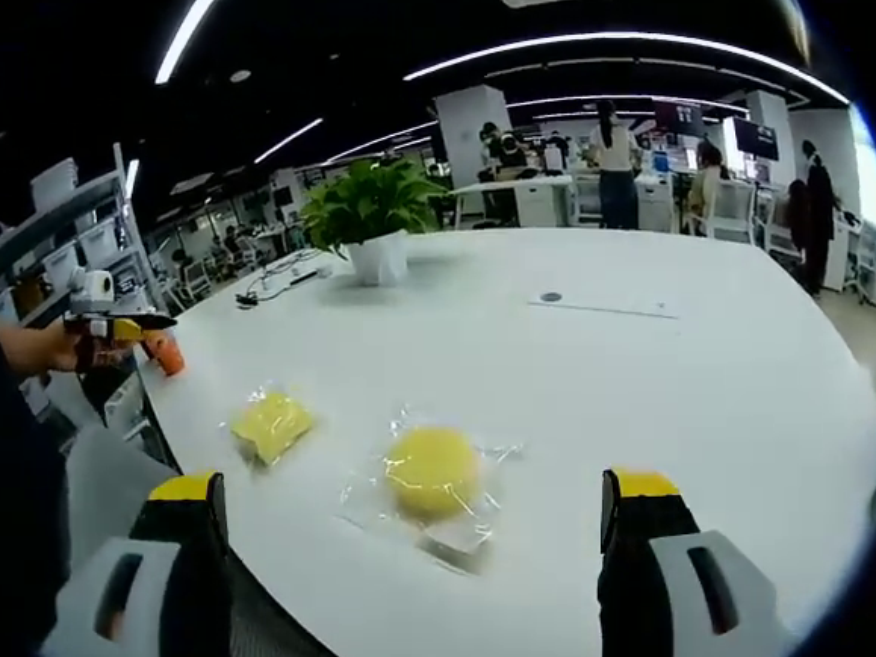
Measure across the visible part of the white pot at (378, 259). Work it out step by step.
Physical size ≈ 13.4 cm
Edges: (356, 269), (406, 255)
Size in the image = √((406 − 356)² + (269 − 255)²) = 52 px
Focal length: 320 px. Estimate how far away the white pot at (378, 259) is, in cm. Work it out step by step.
Distance from the camera = focal length × physical size / size in the image = 320 × 13.4 / 52 = 82.5 cm
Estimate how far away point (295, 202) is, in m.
5.331
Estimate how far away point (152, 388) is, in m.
0.629
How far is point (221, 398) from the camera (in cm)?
50.3
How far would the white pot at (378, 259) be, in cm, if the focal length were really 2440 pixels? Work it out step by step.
Distance from the camera = focal length × physical size / size in the image = 2440 × 13.4 / 52 = 628.8 cm
